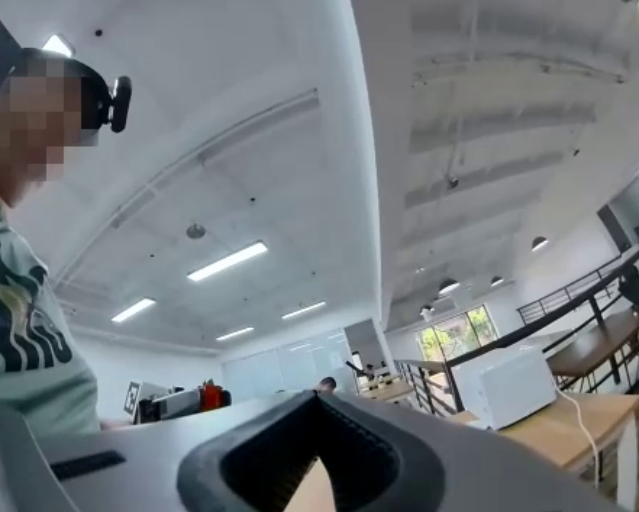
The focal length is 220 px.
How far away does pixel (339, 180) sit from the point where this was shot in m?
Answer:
3.24 m
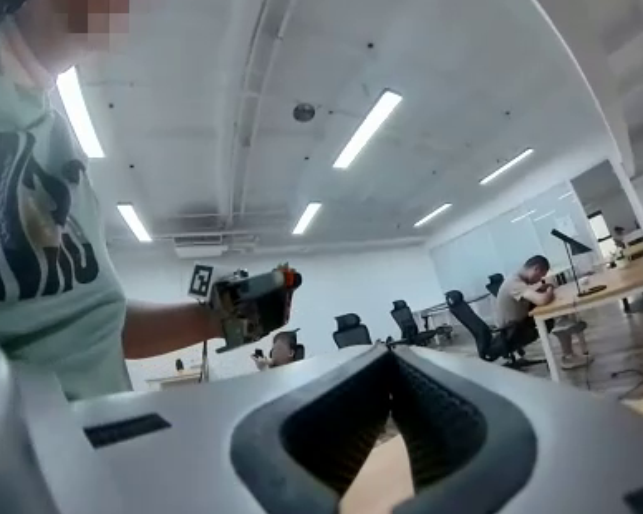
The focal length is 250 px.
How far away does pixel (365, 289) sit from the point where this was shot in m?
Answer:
5.94 m
